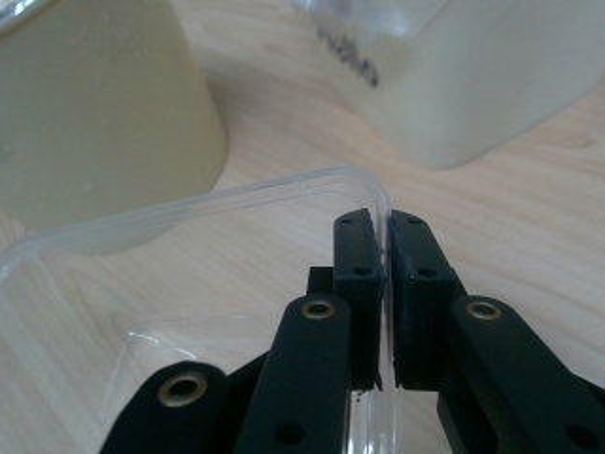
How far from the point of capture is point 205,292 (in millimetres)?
224

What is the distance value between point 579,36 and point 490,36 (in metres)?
0.06

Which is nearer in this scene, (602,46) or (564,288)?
(564,288)

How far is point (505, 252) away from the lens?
0.19m

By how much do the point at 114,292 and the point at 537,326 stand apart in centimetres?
21.4

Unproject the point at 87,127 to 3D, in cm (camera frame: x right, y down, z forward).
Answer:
(-9.6, -4.5, 19.2)

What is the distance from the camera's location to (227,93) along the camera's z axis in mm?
323

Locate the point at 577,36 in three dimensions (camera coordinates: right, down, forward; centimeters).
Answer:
(13.5, -9.4, 19.0)

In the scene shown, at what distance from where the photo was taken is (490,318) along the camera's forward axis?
2.63 inches

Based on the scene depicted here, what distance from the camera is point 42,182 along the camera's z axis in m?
0.20

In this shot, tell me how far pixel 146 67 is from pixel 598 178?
23.0cm

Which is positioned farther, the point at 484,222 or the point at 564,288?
the point at 484,222

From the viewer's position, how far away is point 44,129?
0.603 ft

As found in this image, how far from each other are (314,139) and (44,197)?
0.497 feet

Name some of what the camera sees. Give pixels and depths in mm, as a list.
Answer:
- round pot (78,122): 188 mm
- square bin (484,76): 182 mm

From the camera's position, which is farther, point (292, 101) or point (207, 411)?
point (292, 101)

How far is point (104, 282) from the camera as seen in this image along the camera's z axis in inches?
9.45

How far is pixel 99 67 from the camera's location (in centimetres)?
18.3
